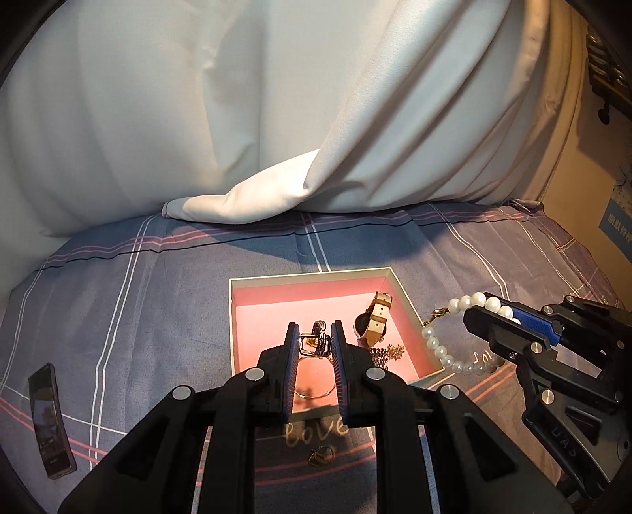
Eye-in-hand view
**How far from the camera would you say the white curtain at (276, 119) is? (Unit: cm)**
28.1 centimeters.

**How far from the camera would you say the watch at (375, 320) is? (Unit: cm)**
24.3 centimeters.

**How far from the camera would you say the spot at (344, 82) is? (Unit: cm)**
22.4 centimeters.

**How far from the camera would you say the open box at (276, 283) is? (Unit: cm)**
27.7 centimeters.

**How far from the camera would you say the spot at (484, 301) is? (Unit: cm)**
11.4 centimeters.

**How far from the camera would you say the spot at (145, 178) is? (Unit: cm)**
31.1 centimeters.

